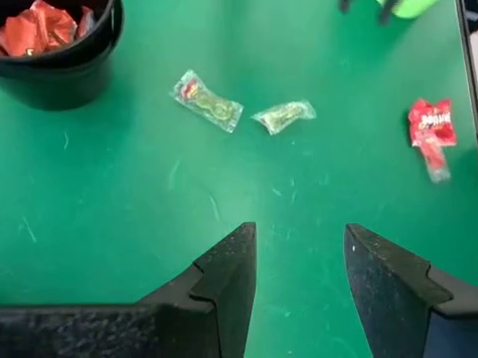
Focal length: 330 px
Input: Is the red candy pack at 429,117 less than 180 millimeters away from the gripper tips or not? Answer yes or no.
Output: No
